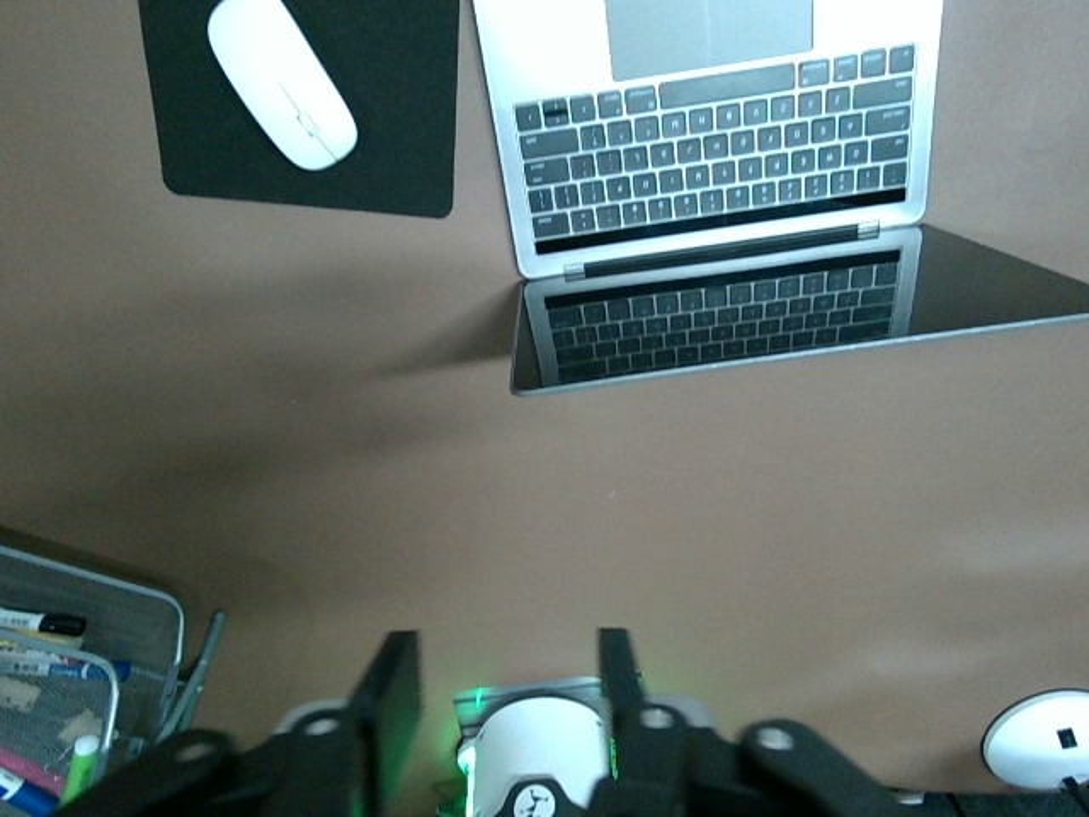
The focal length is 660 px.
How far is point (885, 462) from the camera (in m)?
0.57
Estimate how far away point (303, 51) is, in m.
0.42
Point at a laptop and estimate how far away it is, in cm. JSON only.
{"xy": [701, 148], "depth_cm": 46.2}
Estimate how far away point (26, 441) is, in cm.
54.9
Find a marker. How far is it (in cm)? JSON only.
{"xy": [43, 622], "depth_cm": 56.0}
